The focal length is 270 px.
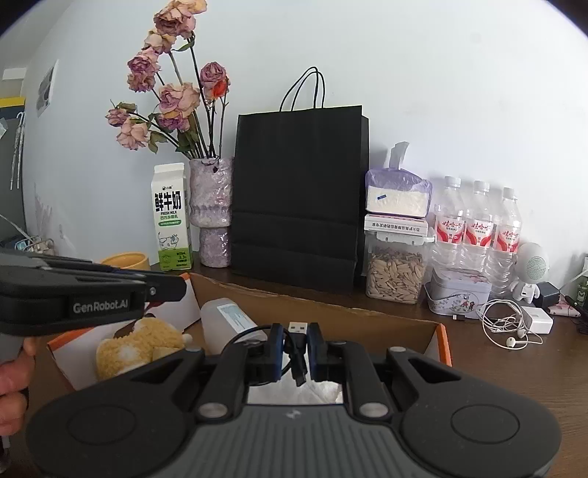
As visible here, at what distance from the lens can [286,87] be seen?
0.51 metres

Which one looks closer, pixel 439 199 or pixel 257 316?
pixel 257 316

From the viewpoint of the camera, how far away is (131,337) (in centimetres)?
22.6

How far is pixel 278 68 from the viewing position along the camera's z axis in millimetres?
500

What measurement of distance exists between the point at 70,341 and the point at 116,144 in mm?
883

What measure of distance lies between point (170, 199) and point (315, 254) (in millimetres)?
322

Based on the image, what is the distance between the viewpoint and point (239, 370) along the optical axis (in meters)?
0.07

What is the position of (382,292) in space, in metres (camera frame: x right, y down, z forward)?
(0.150, 0.046, 0.451)

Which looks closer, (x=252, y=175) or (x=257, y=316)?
(x=257, y=316)

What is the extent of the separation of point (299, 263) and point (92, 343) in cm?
36.7

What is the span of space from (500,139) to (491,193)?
0.392 feet

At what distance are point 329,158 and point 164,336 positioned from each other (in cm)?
36.1

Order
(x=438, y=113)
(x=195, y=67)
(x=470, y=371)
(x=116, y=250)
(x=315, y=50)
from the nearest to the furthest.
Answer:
(x=470, y=371) < (x=438, y=113) < (x=315, y=50) < (x=195, y=67) < (x=116, y=250)

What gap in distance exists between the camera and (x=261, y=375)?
89 mm

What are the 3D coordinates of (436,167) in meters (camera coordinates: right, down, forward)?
(0.273, -0.188, 0.454)

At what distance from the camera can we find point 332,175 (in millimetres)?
433

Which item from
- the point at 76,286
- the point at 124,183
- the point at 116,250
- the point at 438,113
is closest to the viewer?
the point at 76,286

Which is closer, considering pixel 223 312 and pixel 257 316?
pixel 223 312

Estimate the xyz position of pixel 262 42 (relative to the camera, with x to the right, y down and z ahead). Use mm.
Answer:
(-75, -530, 489)

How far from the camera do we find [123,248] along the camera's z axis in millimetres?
893

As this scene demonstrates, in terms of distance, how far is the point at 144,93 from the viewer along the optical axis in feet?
2.16

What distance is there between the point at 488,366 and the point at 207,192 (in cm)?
57.1

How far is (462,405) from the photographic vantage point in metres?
0.05
